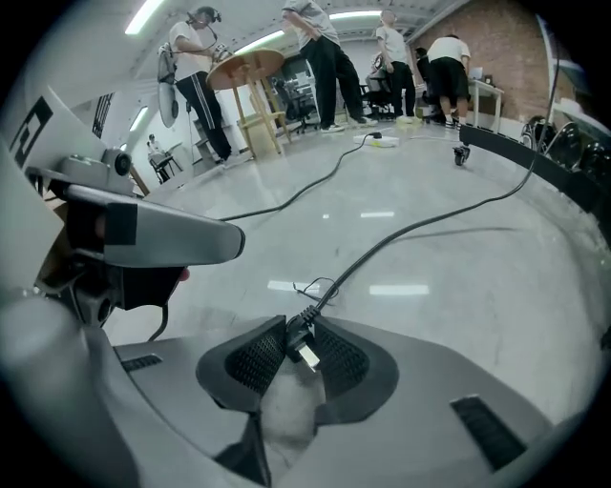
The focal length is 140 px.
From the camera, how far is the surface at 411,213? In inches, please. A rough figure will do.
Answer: It's 7 inches away.
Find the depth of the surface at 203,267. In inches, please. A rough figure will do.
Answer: It's about 8 inches away.
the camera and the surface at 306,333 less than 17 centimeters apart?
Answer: Yes
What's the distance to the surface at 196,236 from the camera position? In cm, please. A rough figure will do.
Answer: Maybe 6 centimeters.
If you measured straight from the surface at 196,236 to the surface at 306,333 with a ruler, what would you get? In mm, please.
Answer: Looks like 95 millimeters.
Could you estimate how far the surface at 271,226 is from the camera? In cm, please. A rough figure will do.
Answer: About 24 centimeters.
